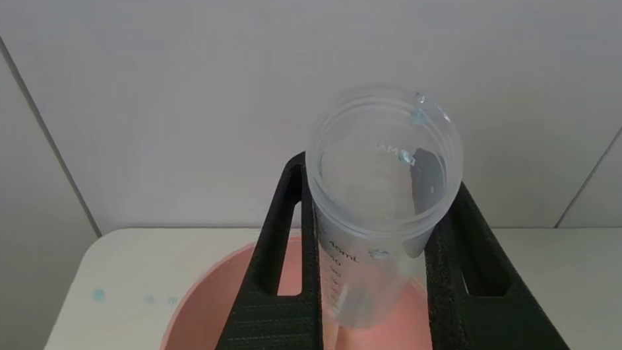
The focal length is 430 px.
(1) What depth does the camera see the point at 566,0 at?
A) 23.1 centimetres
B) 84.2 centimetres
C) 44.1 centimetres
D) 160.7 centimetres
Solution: A)
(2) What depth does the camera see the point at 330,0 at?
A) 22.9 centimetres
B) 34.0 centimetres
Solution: A)
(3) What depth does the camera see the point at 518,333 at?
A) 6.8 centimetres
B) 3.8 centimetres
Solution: A)
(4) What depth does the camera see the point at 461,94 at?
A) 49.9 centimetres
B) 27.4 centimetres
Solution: B)
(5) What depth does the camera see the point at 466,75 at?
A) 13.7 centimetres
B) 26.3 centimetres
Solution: B)
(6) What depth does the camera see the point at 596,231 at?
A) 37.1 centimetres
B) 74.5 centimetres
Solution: A)
